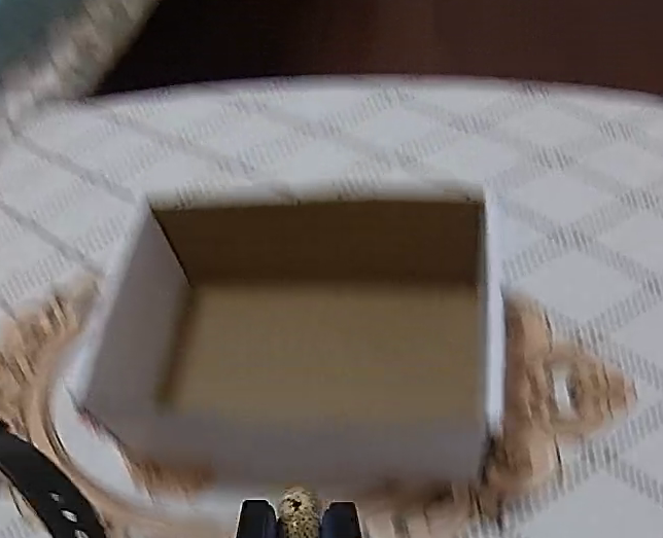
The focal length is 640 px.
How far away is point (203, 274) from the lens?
36.6 cm

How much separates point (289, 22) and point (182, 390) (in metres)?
1.218

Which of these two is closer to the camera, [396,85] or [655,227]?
[655,227]

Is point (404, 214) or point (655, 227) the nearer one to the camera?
point (404, 214)

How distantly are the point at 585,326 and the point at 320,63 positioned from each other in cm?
104.4

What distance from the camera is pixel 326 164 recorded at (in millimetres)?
416

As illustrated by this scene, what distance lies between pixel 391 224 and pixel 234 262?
3.75 inches

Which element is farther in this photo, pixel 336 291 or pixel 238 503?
pixel 336 291

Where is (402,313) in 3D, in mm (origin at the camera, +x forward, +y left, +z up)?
(333, -37, -23)

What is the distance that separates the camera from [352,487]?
283 mm

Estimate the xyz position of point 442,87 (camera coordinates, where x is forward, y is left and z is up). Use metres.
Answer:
(0.450, -0.081, 0.134)

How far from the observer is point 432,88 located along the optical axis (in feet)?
1.476

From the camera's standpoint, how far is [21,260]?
0.407m

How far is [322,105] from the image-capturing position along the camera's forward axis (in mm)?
454

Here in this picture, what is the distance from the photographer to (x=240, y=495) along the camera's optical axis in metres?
0.287

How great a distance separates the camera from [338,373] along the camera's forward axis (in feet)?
1.046

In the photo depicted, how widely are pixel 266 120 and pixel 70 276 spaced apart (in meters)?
0.177

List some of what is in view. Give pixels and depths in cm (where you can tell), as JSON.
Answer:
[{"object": "round table", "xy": [632, 483], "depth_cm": 26.3}, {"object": "tan wooden bead bracelet", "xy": [300, 514]}, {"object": "box", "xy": [303, 427], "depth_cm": 24.1}]
